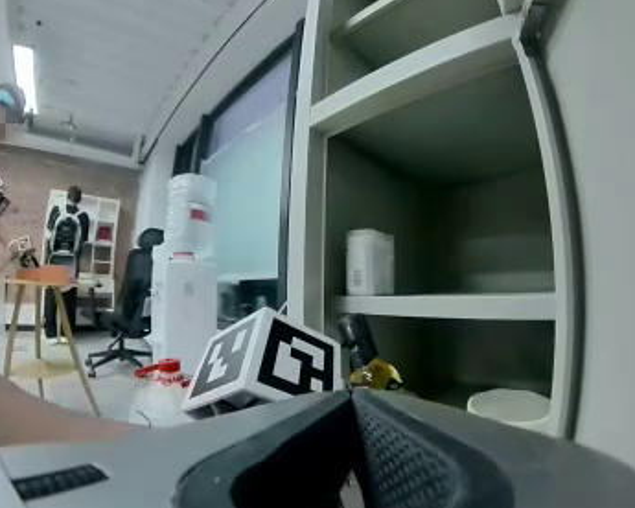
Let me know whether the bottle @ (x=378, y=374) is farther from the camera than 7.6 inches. Yes.
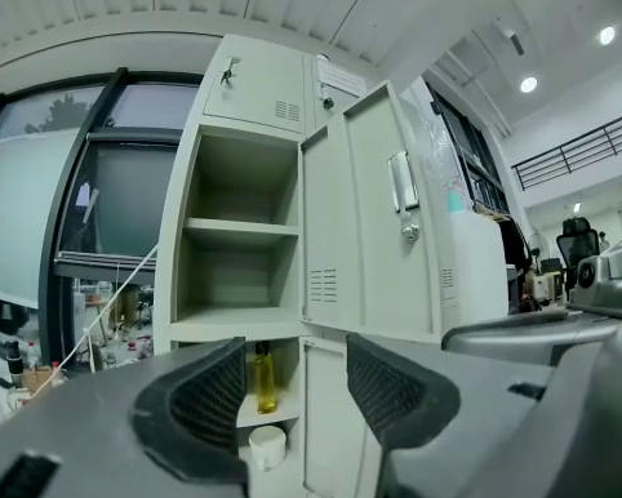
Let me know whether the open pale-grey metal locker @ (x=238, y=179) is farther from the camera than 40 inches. No.
